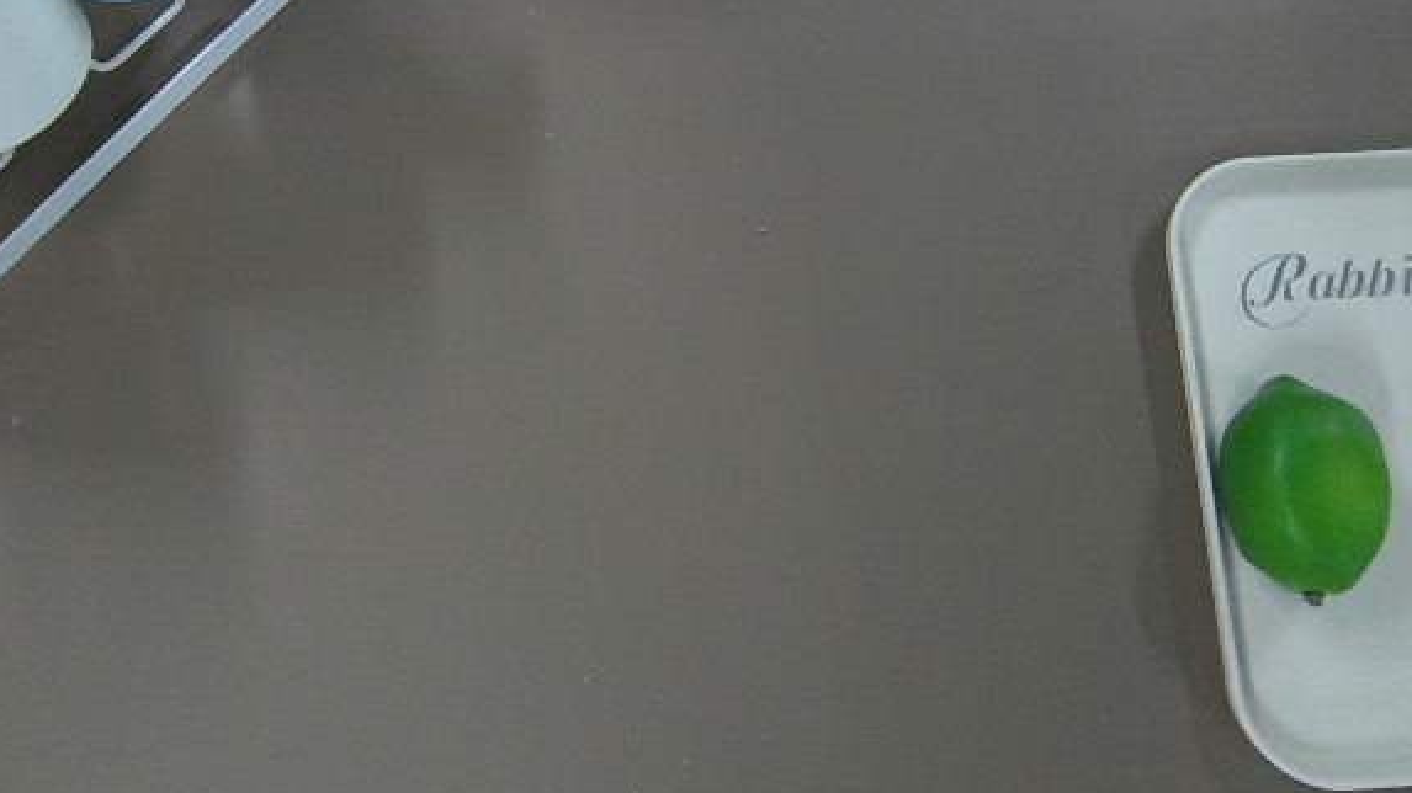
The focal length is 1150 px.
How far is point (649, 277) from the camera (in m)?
0.429
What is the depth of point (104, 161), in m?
0.431
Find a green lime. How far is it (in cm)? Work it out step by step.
Position in the image: (1299, 466)
Edge pixels: (1253, 563), (1357, 407)
Size in the image = √((1357 - 1253)² + (563 - 407)²) = 187 px
True size ≈ 6.2 cm
Distance = focal length × true size / size in the image = 1150 × 6.2 / 187 = 38.1 cm
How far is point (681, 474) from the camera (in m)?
0.414
